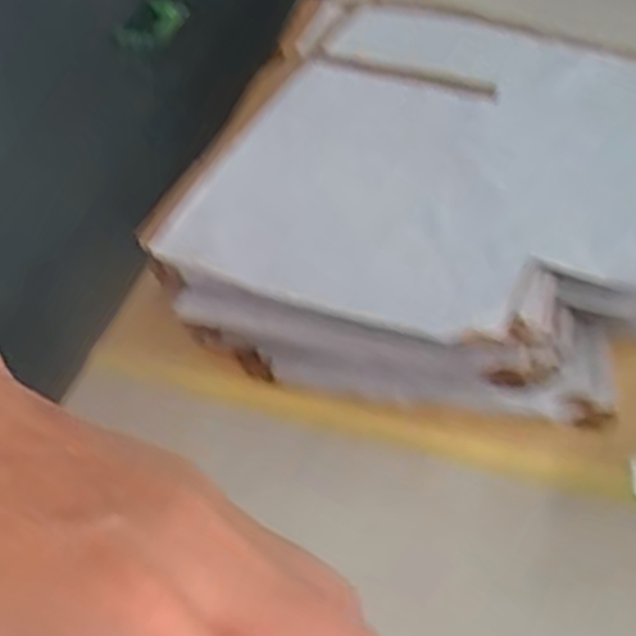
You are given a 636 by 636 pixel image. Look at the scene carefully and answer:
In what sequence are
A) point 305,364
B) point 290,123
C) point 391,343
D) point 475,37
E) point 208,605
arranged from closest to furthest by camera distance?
point 208,605 → point 391,343 → point 305,364 → point 290,123 → point 475,37

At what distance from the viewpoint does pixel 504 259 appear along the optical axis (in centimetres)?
34.5

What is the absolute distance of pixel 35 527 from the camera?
0.173 m

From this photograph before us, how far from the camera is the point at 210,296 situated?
0.336m

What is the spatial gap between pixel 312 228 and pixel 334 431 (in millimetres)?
80

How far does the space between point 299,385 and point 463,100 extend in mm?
167

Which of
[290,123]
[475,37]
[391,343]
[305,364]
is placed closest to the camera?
[391,343]

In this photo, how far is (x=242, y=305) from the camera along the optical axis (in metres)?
0.333

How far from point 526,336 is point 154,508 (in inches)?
7.09

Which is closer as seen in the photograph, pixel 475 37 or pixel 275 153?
pixel 275 153

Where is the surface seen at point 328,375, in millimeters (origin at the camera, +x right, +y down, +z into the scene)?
(4, 23, 353)

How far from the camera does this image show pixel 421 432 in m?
0.341

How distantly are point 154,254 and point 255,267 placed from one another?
3.8 cm

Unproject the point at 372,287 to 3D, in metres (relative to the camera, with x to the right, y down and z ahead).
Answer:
(0.020, -0.011, 0.338)

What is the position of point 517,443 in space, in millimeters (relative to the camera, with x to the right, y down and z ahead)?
(76, 48, 339)

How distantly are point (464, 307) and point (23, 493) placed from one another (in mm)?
195

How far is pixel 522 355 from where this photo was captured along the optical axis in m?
0.322

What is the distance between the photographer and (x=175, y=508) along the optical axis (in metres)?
0.183

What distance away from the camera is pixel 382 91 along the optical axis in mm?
434

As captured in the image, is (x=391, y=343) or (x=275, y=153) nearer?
(x=391, y=343)

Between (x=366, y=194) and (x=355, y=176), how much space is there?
1.1 cm

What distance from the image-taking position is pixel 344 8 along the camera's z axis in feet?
1.674

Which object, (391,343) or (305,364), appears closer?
(391,343)
